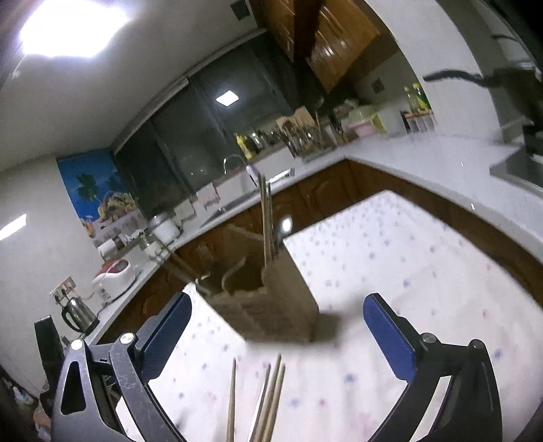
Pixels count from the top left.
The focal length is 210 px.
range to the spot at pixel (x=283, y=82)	5.2ft
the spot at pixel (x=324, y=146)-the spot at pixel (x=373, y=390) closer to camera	the spot at pixel (x=373, y=390)
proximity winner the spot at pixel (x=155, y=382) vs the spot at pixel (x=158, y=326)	the spot at pixel (x=158, y=326)
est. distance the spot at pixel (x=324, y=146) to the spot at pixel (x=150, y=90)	5.9ft
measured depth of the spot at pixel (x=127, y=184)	6.6ft
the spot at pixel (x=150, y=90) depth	4.8ft
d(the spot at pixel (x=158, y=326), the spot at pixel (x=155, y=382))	1.4ft
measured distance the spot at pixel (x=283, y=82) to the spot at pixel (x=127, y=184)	6.9ft
